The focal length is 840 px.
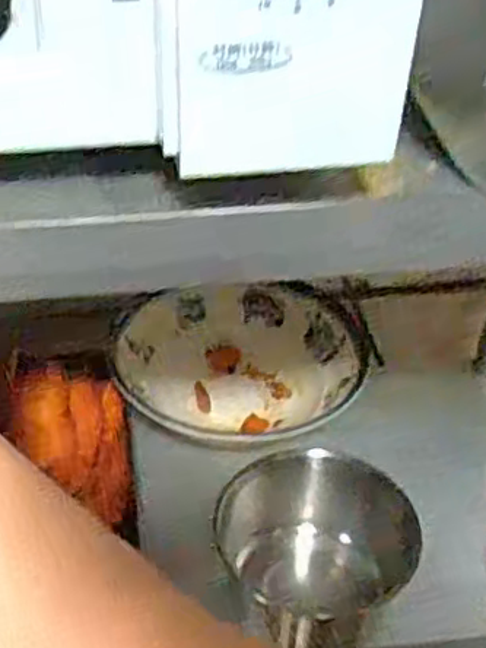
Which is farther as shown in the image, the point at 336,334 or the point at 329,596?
the point at 336,334

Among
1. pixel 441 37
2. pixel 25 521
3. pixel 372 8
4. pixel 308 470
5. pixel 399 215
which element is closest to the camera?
pixel 25 521

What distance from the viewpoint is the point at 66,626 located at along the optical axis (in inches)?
8.02

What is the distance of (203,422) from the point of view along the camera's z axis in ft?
2.362

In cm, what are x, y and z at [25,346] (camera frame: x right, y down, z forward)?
(-15.6, 1.7, 59.5)

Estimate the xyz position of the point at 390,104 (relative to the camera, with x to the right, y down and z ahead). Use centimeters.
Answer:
(5.0, -7.5, 30.3)

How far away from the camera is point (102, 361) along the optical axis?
0.636 metres

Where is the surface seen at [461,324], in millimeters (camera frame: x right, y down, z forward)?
(207, 3, 817)

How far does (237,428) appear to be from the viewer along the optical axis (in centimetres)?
71.6

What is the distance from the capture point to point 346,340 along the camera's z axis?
74.9cm

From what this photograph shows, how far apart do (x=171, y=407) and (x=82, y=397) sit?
0.113m

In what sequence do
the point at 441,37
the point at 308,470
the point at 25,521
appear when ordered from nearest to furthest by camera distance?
the point at 25,521 → the point at 441,37 → the point at 308,470

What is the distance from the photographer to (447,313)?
0.824 m

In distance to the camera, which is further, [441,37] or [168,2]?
[441,37]

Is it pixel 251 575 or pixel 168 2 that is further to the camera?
pixel 251 575

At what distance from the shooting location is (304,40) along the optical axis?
0.284 m

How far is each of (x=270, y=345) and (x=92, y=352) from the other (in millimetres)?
198

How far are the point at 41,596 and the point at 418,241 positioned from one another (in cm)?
57.9

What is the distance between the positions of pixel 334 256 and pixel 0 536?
0.594 metres

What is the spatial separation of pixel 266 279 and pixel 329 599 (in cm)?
30.2

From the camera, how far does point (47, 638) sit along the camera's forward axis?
0.202 meters

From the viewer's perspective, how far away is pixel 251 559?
1.936 ft

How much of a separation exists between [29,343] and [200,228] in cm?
24.1
